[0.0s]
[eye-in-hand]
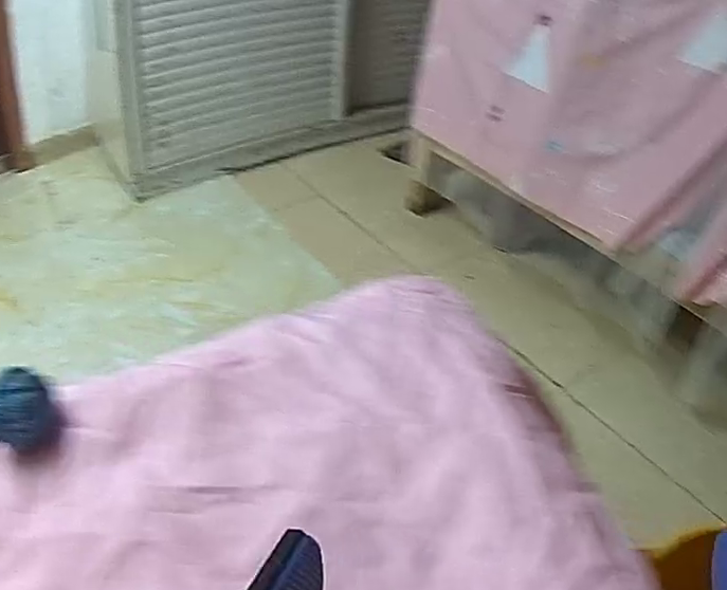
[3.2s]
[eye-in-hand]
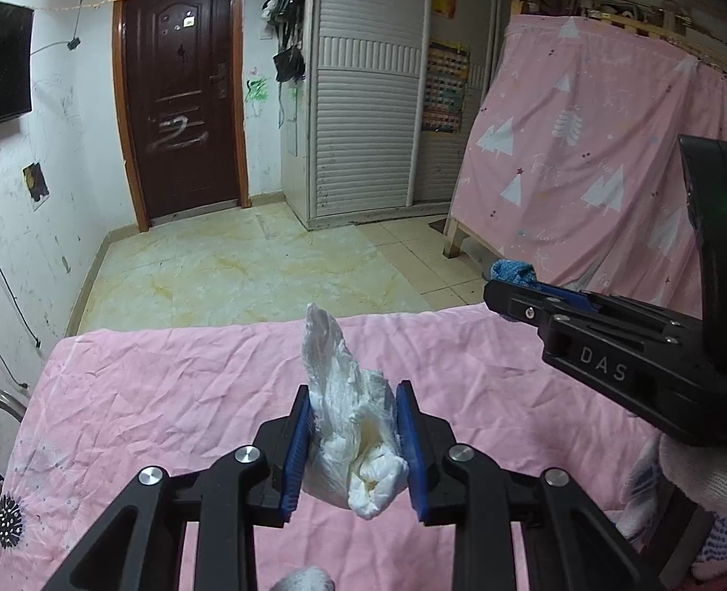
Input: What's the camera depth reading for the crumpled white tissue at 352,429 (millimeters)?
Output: 104 mm
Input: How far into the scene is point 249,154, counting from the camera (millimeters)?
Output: 2123 mm
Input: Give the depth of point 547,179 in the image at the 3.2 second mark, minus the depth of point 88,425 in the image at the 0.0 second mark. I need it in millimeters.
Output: 939 mm
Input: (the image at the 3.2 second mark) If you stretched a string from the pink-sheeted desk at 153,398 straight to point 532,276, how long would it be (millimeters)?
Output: 277 mm
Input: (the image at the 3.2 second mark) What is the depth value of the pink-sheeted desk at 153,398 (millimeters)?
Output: 201 mm
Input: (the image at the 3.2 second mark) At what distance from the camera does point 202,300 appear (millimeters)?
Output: 1446 mm
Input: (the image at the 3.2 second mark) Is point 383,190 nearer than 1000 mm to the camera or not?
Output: No
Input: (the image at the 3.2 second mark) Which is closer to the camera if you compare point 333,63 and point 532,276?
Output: Point 532,276
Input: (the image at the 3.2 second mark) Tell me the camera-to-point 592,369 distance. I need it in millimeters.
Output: 95 mm
